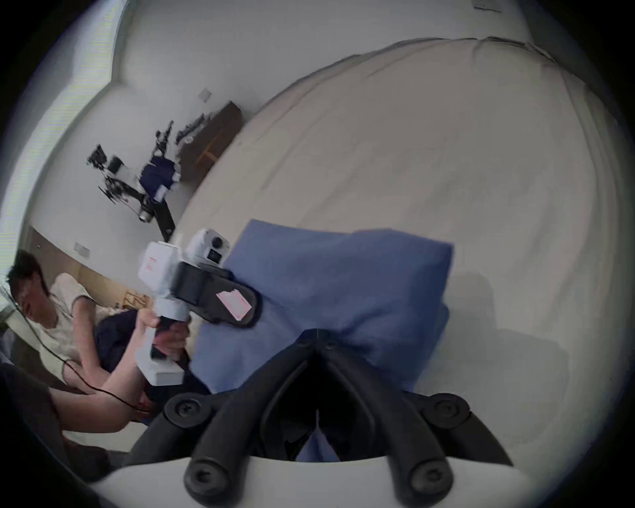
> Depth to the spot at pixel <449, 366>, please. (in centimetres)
10 cm
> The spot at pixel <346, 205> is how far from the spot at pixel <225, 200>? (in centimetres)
41 cm
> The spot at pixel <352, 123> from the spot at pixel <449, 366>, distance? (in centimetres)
38 cm
